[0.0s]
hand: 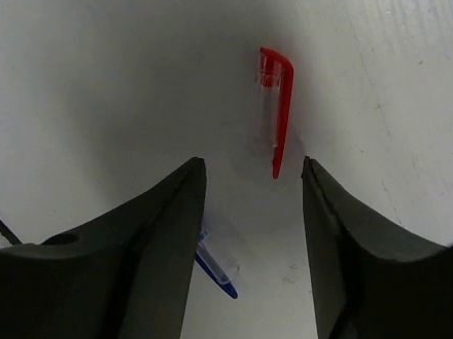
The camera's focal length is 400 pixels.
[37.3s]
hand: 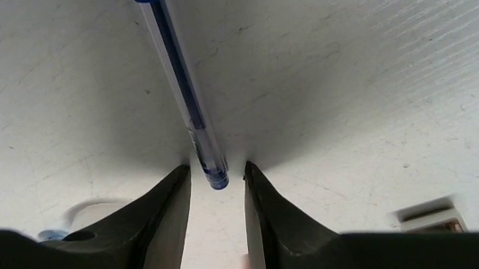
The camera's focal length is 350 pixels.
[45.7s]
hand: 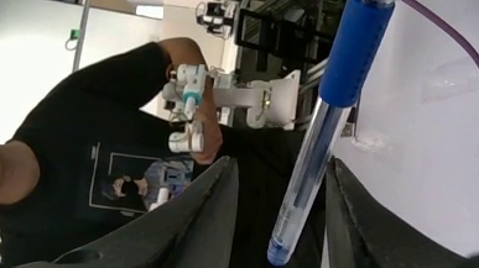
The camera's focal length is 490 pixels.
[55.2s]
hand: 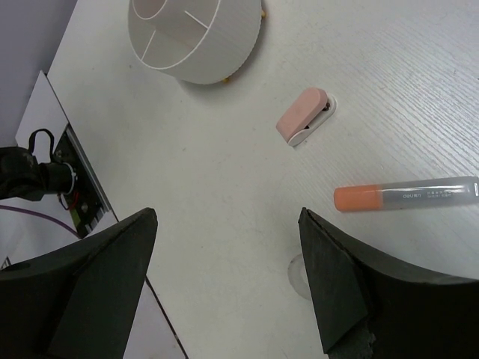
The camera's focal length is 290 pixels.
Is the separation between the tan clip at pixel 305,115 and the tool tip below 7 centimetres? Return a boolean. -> False
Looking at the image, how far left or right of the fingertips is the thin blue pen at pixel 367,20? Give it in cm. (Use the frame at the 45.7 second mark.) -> Right 2.0 centimetres
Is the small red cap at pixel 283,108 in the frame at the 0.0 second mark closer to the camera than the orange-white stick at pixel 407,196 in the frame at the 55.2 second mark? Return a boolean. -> True
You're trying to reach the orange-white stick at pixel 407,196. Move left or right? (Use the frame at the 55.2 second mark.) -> Right
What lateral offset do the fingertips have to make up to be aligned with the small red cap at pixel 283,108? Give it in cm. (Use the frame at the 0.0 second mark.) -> Right 1.1 centimetres
